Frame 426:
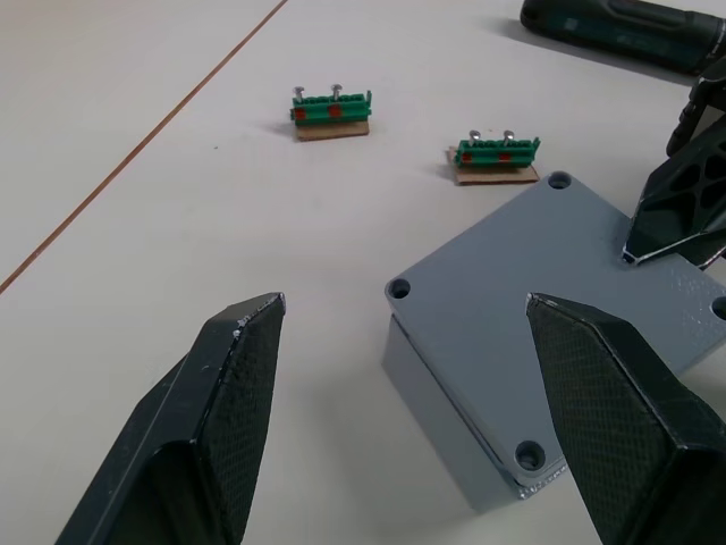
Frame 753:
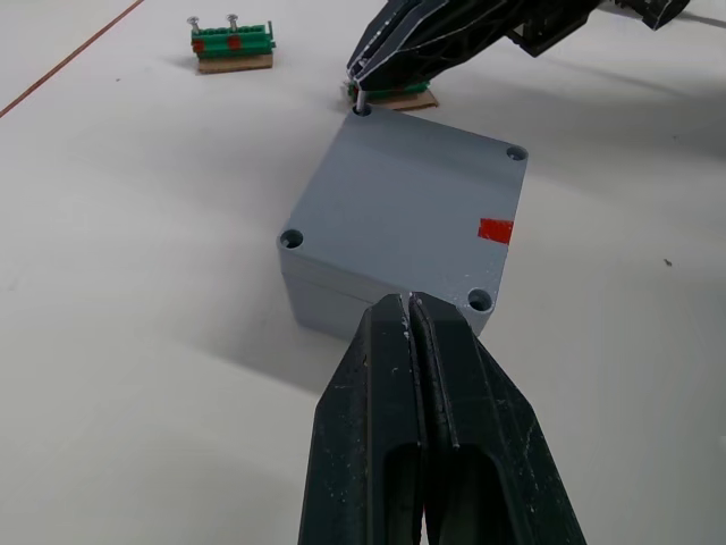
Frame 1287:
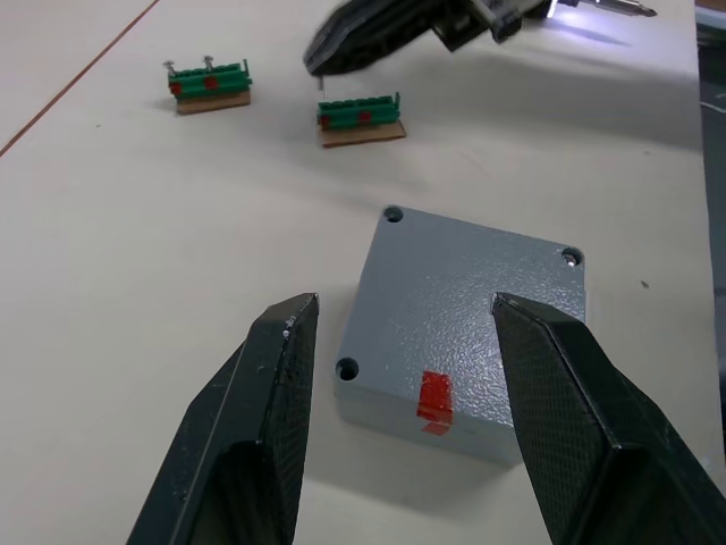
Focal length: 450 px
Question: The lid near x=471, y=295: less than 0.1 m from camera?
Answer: No

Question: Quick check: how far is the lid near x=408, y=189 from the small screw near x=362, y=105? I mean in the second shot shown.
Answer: Roughly 0.040 m

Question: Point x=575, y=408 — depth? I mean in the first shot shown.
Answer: Roughly 0.076 m

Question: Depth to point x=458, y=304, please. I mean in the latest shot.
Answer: Roughly 0.146 m

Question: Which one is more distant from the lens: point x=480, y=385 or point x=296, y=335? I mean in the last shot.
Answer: Point x=480, y=385

